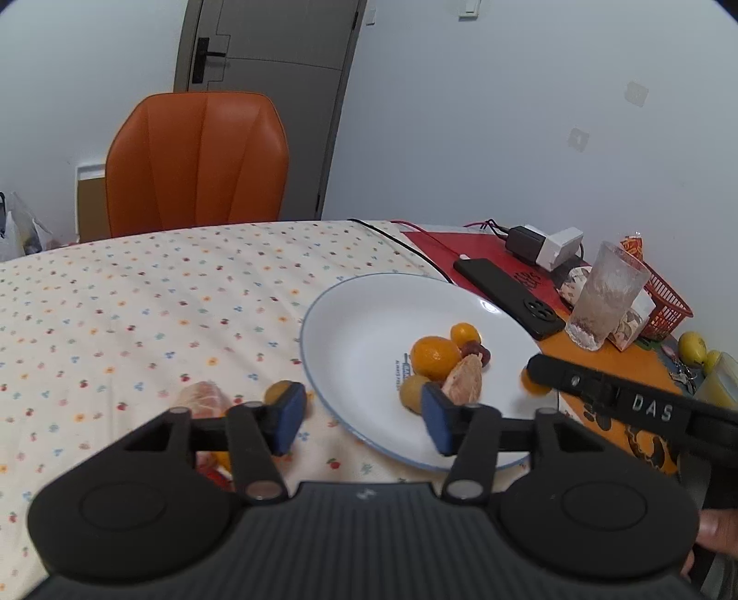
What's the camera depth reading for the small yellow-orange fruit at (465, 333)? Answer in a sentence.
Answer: From where the picture was taken, the small yellow-orange fruit at (465, 333) is about 0.300 m away.
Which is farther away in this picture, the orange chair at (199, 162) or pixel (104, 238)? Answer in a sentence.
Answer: Between the orange chair at (199, 162) and pixel (104, 238), the more distant from the lens is pixel (104, 238).
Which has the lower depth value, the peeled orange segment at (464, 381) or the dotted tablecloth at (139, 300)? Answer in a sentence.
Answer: In the depth comparison of the peeled orange segment at (464, 381) and the dotted tablecloth at (139, 300), the closer one is the peeled orange segment.
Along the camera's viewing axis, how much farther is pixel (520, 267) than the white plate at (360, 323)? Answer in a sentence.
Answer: The range offset of pixel (520, 267) beyond the white plate at (360, 323) is 0.240 m.
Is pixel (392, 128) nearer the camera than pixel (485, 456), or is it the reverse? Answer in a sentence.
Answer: Out of pixel (392, 128) and pixel (485, 456), closest to the camera is pixel (485, 456).
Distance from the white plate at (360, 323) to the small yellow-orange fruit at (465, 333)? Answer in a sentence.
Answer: The distance separating the small yellow-orange fruit at (465, 333) and the white plate at (360, 323) is roughly 0.095 m.
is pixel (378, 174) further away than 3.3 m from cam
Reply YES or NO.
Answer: NO
